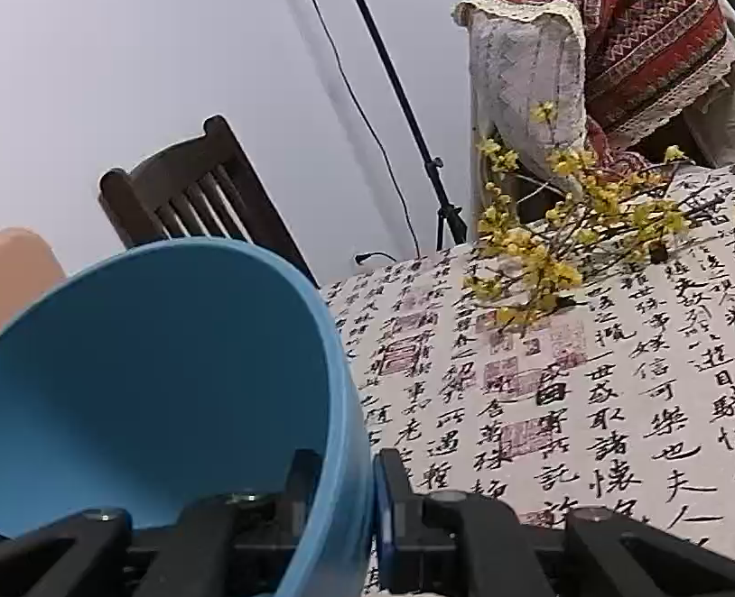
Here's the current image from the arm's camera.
Distance of pixel (469, 293) from the lens?
Answer: 25.2 inches
How much farther than pixel (600, 417) is pixel (698, 208) from the camera?
Answer: 7.4 inches
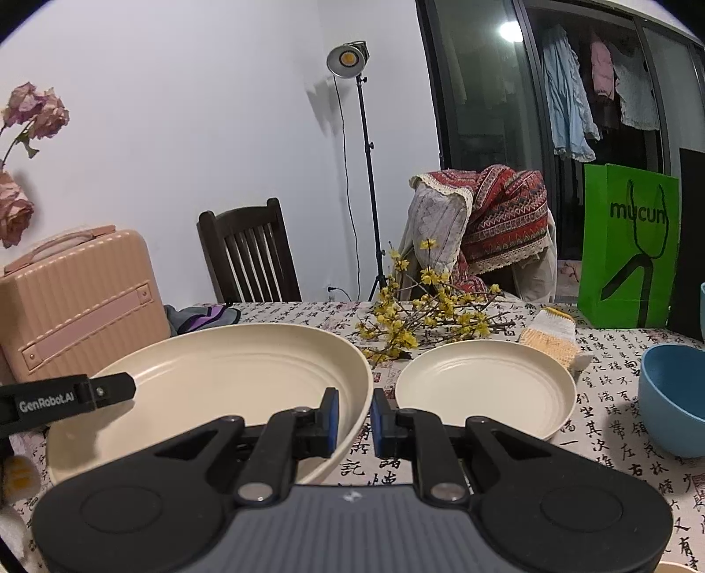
Distance of the smaller cream plate seen at (485, 384) from the lens?
Answer: 14.3 inches
How much farther than the pink ribbed hard case seen at (75, 304) is the dark wooden chair seen at (251, 256) from the camera?
Answer: 26.5 inches
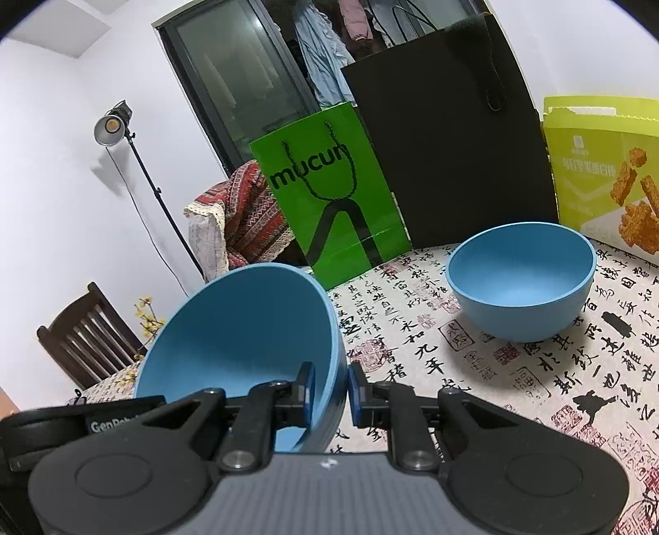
Distance of the calligraphy-print tablecloth seen at (474, 371) from the lens?
Answer: 9.9 inches
How much farther than pixel (179, 438) is pixel (127, 102) from the camera?
Answer: 47.9 inches
